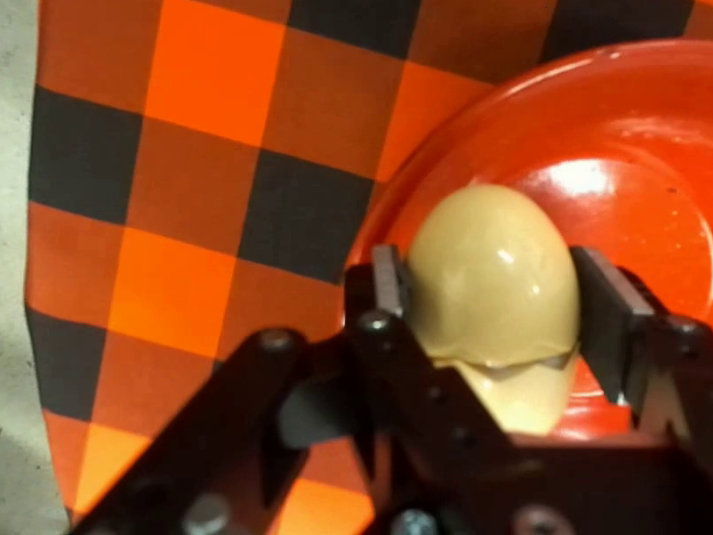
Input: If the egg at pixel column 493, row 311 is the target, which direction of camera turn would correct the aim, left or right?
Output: right
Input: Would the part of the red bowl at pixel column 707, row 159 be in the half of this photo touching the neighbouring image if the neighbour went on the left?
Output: no
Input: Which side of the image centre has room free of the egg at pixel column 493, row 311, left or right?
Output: left
